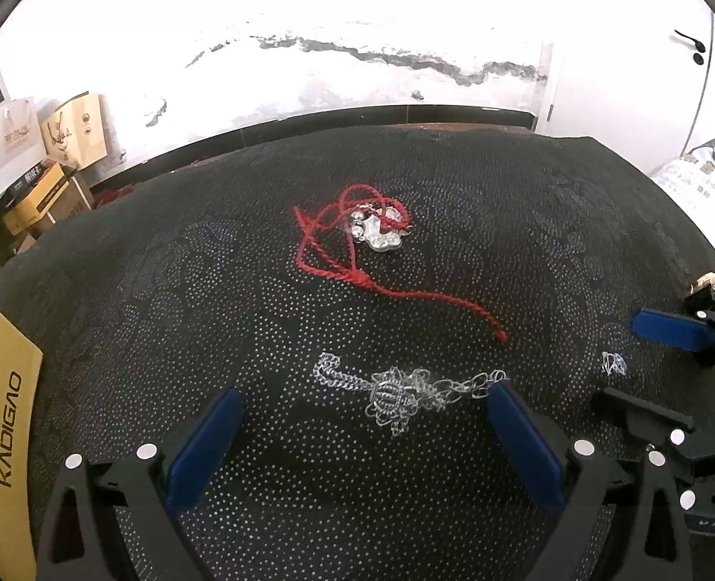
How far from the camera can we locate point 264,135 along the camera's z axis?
4.050ft

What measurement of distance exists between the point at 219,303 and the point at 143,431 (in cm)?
7.5

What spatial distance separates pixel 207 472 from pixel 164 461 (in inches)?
0.70

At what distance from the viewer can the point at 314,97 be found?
116.2 cm

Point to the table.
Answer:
(508, 204)

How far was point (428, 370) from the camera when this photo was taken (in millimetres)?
117

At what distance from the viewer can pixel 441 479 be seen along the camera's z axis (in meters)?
0.089

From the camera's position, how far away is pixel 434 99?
1267mm

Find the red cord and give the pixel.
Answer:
(342, 248)

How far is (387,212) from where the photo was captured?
17.3cm

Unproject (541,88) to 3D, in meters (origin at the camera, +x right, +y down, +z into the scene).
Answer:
(1.044, -1.169, 1.192)

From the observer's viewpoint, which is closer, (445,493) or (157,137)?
(445,493)

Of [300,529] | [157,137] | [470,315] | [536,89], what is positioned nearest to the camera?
[300,529]

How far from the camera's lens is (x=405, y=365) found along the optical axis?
118 mm

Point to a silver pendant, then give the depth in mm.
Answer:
(381, 230), 164 mm

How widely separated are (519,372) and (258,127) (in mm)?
1445

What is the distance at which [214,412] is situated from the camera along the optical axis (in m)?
0.088

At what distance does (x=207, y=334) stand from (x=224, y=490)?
0.072 metres

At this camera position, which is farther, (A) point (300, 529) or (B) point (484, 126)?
(B) point (484, 126)

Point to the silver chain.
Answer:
(400, 395)

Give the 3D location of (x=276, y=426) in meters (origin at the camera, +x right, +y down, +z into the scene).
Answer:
(-0.031, 0.052, 0.104)
